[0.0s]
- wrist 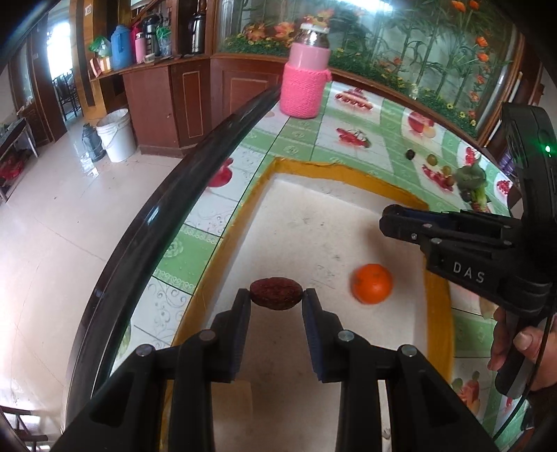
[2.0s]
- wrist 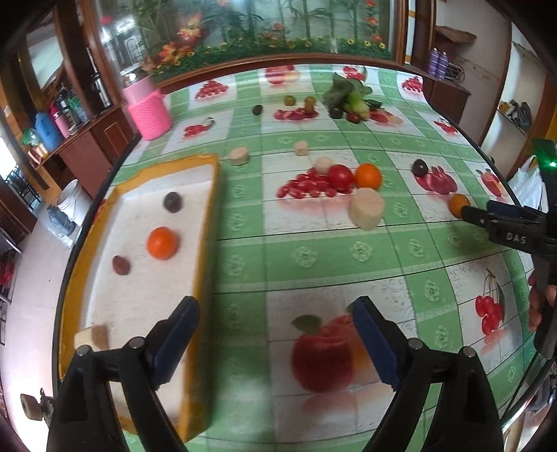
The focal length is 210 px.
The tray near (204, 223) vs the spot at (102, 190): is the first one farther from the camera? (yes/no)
No.

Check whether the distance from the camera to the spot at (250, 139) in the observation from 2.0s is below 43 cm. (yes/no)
Yes.

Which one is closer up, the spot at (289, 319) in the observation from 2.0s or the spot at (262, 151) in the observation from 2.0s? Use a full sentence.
Of the spot at (262, 151) in the observation from 2.0s and the spot at (289, 319) in the observation from 2.0s, the one nearer the lens is the spot at (289, 319) in the observation from 2.0s.

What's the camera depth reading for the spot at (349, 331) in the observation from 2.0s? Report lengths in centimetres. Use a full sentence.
From where the picture was taken, the spot at (349, 331) in the observation from 2.0s is about 16.0 cm away.

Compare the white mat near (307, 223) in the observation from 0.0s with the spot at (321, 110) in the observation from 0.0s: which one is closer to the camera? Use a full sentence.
Of the two, the white mat near (307, 223) in the observation from 0.0s and the spot at (321, 110) in the observation from 0.0s, the one nearest the camera is the white mat near (307, 223) in the observation from 0.0s.

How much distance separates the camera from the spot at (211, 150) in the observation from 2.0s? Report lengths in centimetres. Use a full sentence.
Measured from the camera, the spot at (211, 150) in the observation from 2.0s is 31.6 cm away.

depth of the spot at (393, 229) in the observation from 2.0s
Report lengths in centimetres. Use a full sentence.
Looking through the camera, the spot at (393, 229) in the observation from 2.0s is about 21.0 cm away.

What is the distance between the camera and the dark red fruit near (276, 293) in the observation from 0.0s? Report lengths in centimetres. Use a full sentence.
The dark red fruit near (276, 293) in the observation from 0.0s is at a depth of 11.7 cm.

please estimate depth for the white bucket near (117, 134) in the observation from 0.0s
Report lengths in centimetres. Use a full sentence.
The white bucket near (117, 134) in the observation from 0.0s has a depth from the camera of 110.8 cm.

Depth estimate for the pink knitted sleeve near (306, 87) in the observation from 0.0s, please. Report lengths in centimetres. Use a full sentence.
The pink knitted sleeve near (306, 87) in the observation from 0.0s lies at roughly 29.0 cm from the camera.

